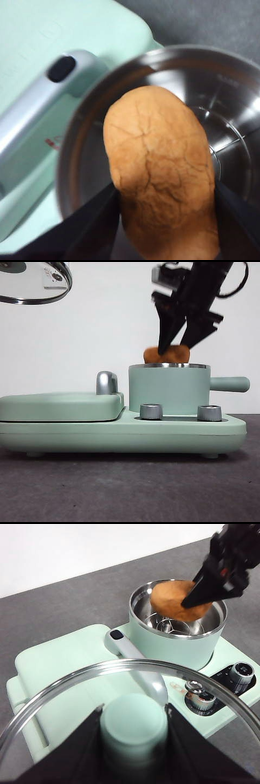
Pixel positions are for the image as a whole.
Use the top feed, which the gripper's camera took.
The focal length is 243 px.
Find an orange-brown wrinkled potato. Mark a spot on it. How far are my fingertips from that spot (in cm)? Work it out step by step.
Where the fingertips would meet: pixel (167, 187), depth ≈ 12.3 cm
Orange-brown wrinkled potato: pixel (161, 173), depth ≈ 10.3 cm
Forward = object depth - fingertip depth = 10.3 - 12.3 = -2.0 cm
Right of the fingertips ≈ -0.3 cm
Down from the fingertips ≈ -1.1 cm
Straight-line distance = sqrt(forward^2 + right^2 + down^2) = sqrt((-2.0)^2 + (-0.3)^2 + (-1.1)^2) = 2.3 cm
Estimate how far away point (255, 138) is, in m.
0.176
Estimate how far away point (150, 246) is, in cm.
10.1
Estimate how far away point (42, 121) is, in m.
0.198
